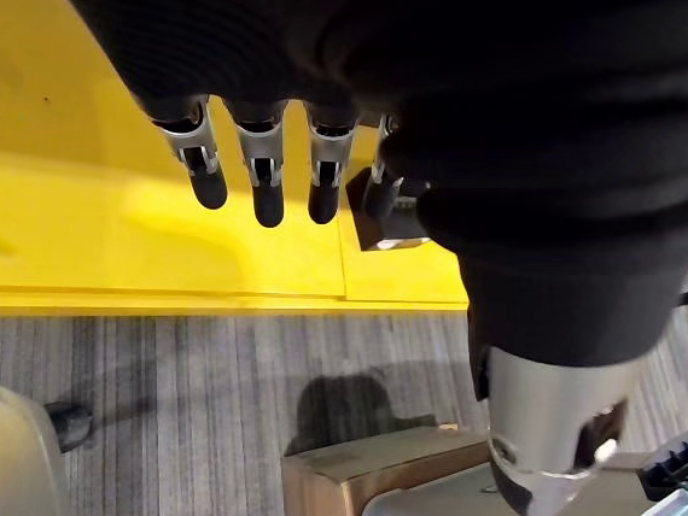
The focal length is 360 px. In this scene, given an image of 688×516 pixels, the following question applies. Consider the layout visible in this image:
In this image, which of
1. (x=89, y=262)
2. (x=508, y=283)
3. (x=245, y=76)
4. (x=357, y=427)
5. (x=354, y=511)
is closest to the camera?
(x=508, y=283)

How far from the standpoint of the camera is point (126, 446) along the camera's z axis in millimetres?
500

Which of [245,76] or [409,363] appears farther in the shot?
[409,363]

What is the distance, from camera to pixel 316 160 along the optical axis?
16.3 cm

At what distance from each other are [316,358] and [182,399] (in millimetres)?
233

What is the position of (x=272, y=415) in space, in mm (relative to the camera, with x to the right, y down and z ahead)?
(-121, 265, 604)

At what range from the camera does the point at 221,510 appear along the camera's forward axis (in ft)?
1.740

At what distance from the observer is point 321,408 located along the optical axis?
2.129ft

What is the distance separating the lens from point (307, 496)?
1.873 ft

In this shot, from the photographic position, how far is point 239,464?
56.0 cm

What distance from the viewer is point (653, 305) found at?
55mm

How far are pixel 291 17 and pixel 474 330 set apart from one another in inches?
2.72

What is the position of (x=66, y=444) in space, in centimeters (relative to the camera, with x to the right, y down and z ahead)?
(-35.9, 24.1, 46.1)

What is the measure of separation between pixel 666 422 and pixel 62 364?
1625 mm

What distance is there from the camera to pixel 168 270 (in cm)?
37.8

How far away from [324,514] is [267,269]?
1.289 feet

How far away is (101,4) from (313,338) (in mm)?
645

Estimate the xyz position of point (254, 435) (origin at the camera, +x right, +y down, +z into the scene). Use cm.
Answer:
(-14.6, 28.9, 58.2)

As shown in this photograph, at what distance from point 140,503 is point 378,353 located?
17.77 inches

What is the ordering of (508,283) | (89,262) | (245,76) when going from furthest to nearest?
(89,262) → (245,76) → (508,283)

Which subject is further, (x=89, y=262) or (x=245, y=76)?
(x=89, y=262)

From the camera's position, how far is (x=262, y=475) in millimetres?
570

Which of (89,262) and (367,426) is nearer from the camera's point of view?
(89,262)
